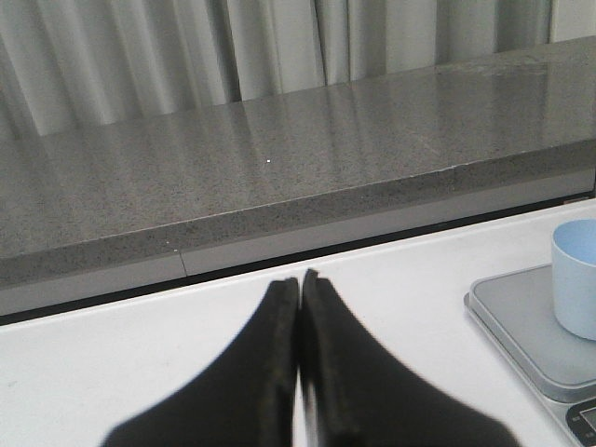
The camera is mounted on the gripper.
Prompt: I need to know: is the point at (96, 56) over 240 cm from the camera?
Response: no

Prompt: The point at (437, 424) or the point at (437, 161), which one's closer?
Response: The point at (437, 424) is in front.

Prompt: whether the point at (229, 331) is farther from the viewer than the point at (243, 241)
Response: no

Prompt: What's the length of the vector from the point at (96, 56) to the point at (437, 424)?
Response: They're about 115.7 cm apart.

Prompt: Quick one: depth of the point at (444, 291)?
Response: Approximately 52.5 cm.

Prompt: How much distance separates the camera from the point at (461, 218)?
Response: It's roughly 64.1 cm from the lens.

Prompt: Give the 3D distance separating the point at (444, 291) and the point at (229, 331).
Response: Somewhere around 25.0 cm.

